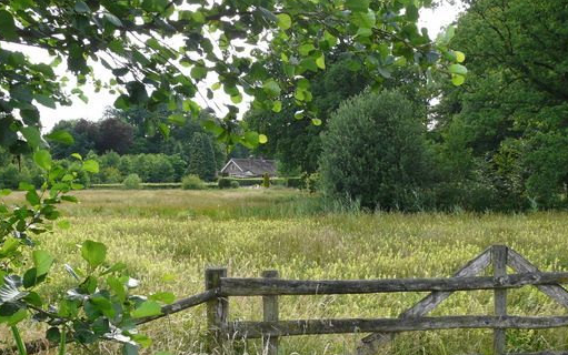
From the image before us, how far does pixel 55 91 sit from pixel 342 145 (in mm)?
18149

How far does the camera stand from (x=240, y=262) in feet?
27.1

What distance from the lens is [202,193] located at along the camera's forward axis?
3639 cm

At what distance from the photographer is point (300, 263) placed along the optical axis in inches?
302

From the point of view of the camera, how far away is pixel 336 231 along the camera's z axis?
479 inches

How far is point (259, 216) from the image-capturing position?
57.4ft

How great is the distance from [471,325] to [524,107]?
17.4 metres

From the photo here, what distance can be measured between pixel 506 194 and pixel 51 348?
788 inches

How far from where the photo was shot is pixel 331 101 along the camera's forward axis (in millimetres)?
28872

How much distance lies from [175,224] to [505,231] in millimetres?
8221

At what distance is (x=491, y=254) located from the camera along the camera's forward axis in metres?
4.98

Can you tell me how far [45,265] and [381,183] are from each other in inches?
726

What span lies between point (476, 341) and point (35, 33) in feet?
16.3

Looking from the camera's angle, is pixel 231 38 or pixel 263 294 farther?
pixel 263 294

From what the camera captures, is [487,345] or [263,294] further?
[487,345]

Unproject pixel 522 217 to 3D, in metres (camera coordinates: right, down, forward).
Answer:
(6.91, 1.18, 15.16)

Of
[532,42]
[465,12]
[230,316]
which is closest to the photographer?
[230,316]

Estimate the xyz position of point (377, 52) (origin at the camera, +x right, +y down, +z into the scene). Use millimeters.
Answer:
(318, -426, 1794)

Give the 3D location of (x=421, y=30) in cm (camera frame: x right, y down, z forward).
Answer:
(47, -50, 178)

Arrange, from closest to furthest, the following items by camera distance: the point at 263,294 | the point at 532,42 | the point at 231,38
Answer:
the point at 231,38 → the point at 263,294 → the point at 532,42

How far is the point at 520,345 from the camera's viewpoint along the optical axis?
525cm

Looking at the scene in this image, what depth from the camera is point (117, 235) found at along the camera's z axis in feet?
38.2

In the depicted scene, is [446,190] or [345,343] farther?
[446,190]
